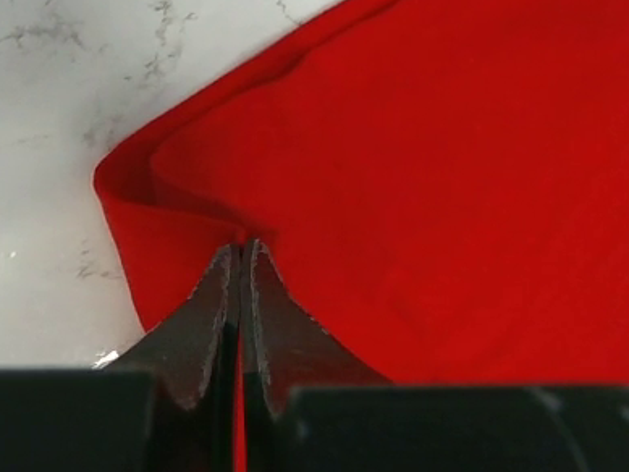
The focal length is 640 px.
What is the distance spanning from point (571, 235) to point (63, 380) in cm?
31.6

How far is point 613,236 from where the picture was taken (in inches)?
13.50

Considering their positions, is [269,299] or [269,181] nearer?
[269,299]

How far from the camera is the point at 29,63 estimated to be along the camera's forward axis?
0.14 metres

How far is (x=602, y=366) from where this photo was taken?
385 millimetres

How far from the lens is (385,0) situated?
19.8 cm

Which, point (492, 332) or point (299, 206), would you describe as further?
point (492, 332)

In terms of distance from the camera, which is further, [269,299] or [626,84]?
[626,84]

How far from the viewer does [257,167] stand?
197 mm

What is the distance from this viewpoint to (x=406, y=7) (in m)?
0.20

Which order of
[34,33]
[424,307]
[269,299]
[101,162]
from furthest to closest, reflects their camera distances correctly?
[424,307], [101,162], [34,33], [269,299]

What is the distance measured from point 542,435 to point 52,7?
0.480ft

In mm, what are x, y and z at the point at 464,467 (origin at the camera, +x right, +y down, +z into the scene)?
(7, 11, 33)

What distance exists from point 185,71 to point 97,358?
0.09m

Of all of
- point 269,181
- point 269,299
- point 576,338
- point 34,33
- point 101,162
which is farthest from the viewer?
point 576,338

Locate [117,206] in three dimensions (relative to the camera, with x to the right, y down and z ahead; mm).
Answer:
(-54, -8, 169)

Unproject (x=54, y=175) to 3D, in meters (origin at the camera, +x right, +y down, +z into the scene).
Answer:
(-0.068, -0.016, 0.159)

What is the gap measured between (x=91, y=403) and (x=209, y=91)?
6.00 inches

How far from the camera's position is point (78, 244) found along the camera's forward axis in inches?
6.72

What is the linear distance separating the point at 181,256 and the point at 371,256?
0.08 meters

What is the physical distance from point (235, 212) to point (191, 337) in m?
0.11

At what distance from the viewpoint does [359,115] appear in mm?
209

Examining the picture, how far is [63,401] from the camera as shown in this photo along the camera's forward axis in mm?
33
